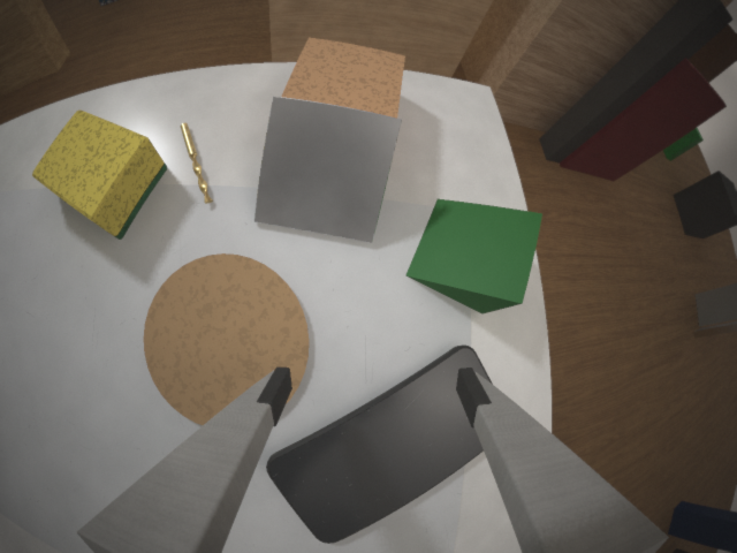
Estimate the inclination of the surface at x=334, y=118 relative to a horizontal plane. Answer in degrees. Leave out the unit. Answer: 38
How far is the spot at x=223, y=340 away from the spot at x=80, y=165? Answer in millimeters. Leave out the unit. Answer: 151
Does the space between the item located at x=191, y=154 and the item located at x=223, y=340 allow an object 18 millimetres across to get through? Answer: Yes.
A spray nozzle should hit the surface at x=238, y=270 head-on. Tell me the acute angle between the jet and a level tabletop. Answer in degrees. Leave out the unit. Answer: 90
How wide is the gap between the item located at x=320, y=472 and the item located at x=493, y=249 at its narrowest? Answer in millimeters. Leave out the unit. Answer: 24
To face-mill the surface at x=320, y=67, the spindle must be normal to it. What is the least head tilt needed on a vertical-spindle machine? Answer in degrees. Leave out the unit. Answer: 0
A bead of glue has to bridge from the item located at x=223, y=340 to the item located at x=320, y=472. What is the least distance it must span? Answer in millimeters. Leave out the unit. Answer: 19
